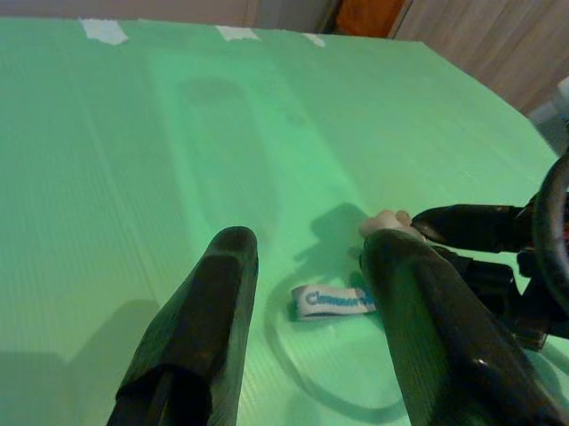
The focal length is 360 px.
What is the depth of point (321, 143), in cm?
31.2
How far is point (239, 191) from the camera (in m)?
0.242
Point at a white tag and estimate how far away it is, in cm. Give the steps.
Position in the image: (318, 301)
Edges: (331, 286), (335, 315)
Span in pixels = √((335 − 331)² + (315 − 286)²) = 29 px
True span ≈ 1.5 cm
Distance from the camera = focal length × true span / span in pixels = 360 × 1.5 / 29 = 18.6 cm
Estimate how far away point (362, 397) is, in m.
0.173
